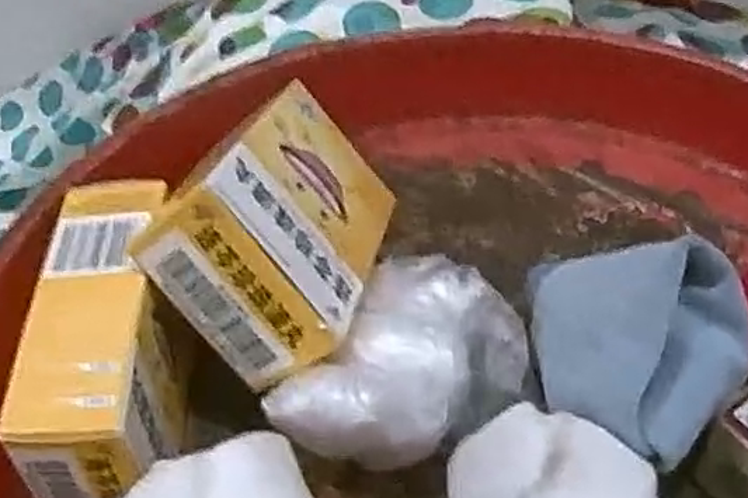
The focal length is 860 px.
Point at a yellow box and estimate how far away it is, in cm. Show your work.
Pixel: (263, 250)
Edge pixels: (205, 160), (350, 320)
Size in pixels = √((350 - 205)² + (320 - 160)²) = 216 px
Real size ≈ 5.2 cm
Distance = focal length × real size / size in pixels = 860 × 5.2 / 216 = 20.7 cm
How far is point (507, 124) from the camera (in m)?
0.33
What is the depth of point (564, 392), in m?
0.20
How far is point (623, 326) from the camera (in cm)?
19.1
